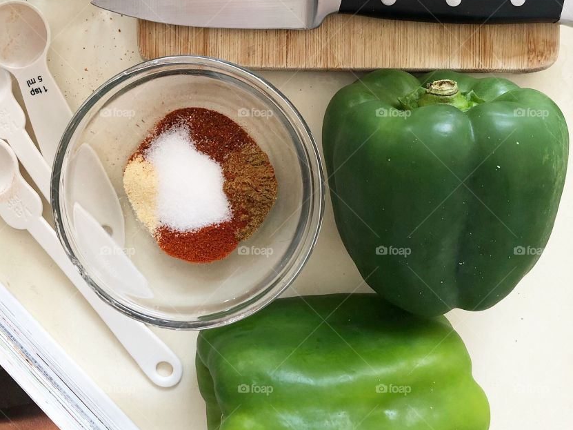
Ignore everything else; how wide is the small clear glass bowl located at (165, 272)? Around 11.1 cm across.
Would the large green bell pepper located at (445, 184) make it through a 20 cm-wide passage? (Y/N) Y.
Find the distance between the white plastic utensil located at (25, 213) and the camera. About 38.5 cm.
